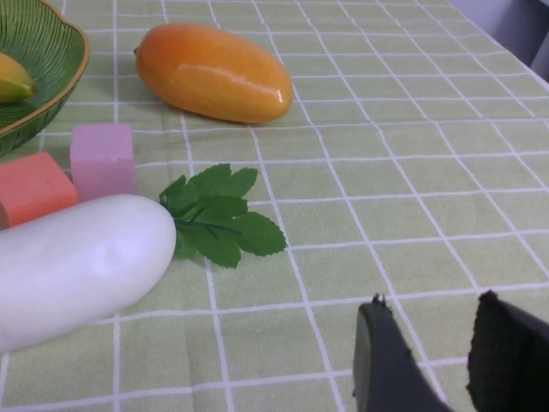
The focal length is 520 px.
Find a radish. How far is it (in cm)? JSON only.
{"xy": [25, 274], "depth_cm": 20.3}
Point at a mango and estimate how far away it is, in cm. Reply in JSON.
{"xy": [213, 71], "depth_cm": 35.4}
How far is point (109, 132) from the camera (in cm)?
30.3
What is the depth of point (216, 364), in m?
0.24
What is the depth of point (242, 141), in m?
0.37
